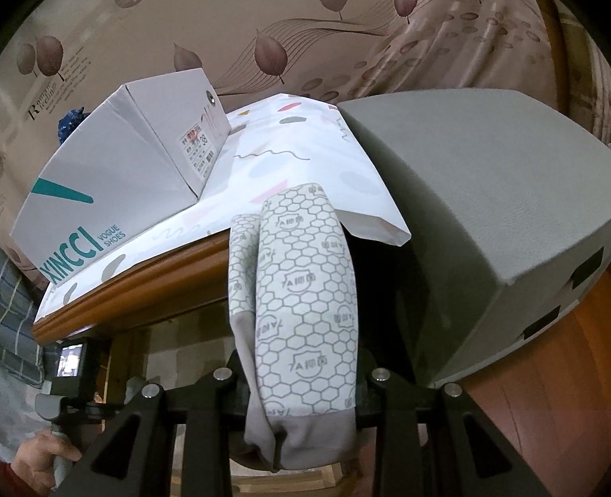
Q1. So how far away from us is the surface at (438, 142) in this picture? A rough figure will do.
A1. Along the camera's viewing axis, the surface at (438, 142) is 20 cm out.

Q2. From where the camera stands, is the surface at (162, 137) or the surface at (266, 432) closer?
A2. Between the surface at (162, 137) and the surface at (266, 432), the one more in the foreground is the surface at (266, 432).

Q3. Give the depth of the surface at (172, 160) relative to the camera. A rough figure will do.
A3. In this image, the depth of the surface at (172, 160) is roughly 15 cm.

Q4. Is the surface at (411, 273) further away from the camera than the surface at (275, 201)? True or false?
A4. true

